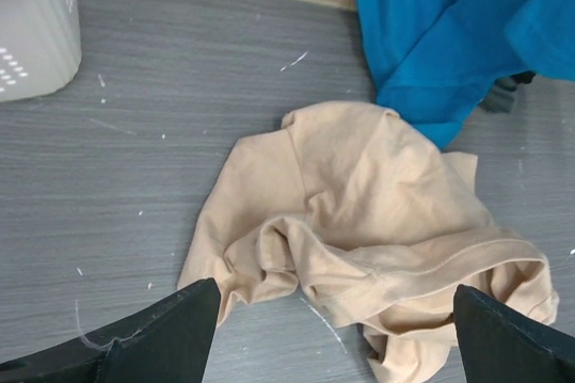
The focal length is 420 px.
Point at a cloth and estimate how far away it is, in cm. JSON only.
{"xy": [342, 205], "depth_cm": 38.7}
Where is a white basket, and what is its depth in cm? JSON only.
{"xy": [38, 13], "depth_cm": 24.6}
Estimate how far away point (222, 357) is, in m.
0.397
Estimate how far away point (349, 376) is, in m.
0.445
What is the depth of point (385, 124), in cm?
37.3
